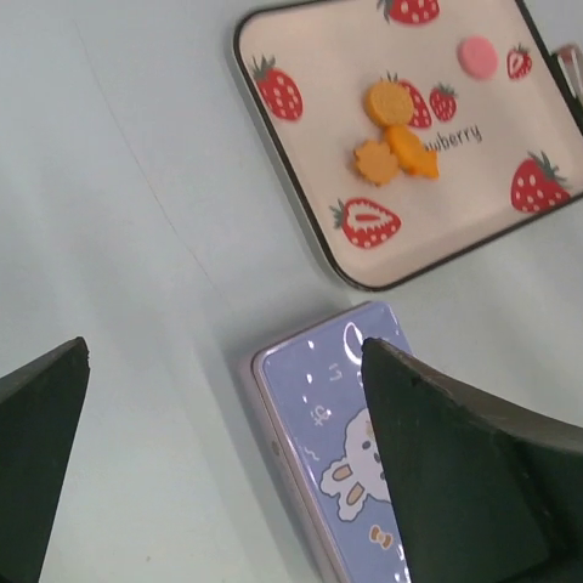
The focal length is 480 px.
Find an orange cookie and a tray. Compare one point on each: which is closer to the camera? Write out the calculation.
Orange cookie: at (377, 164), depth ≈ 41.2 cm
Tray: at (518, 158), depth ≈ 48.1 cm
Compare the depths: 41.2 < 48.1
Closer to the camera: orange cookie
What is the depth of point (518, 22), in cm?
51.2
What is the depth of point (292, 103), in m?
0.412
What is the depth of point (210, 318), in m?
0.361
